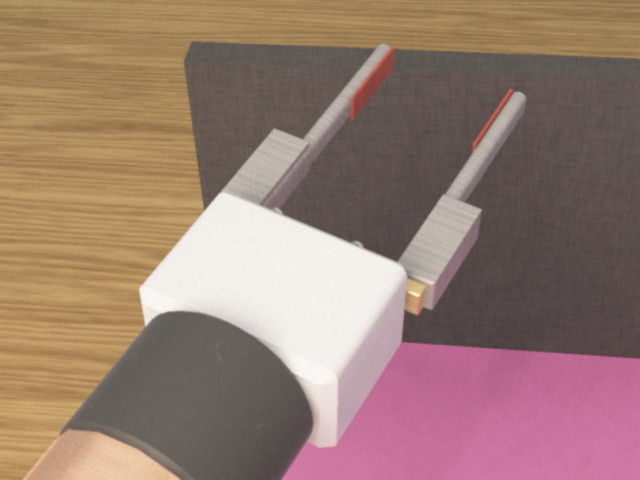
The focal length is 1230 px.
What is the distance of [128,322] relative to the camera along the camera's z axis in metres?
1.70

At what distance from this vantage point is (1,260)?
5.925 ft

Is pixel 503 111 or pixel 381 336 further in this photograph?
pixel 503 111

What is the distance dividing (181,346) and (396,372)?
37.6cm

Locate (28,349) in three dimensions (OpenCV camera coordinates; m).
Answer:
(-0.393, 0.148, 1.666)

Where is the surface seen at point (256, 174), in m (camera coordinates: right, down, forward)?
(-0.025, -0.026, 0.488)

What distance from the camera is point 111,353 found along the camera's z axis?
5.424 feet

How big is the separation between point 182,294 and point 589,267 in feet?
1.17

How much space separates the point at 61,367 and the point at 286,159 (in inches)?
47.55

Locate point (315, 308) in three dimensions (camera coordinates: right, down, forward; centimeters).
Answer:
(-0.2, 2.4, 42.4)

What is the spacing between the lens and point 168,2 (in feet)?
7.70

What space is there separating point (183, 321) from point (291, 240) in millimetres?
56

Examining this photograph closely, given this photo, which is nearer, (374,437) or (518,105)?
(518,105)

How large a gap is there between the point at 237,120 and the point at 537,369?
0.24m

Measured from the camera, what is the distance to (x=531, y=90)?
644mm

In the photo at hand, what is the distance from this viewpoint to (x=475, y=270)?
2.403ft

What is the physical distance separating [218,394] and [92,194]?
5.122 feet

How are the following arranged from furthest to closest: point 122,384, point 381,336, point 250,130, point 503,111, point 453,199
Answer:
point 250,130
point 503,111
point 453,199
point 381,336
point 122,384

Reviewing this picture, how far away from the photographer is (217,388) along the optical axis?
39.1 centimetres

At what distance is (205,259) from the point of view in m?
0.44

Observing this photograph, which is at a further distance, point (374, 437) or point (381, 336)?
point (374, 437)

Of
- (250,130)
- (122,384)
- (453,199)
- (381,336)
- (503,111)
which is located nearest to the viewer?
(122,384)

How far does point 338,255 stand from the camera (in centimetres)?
44.0
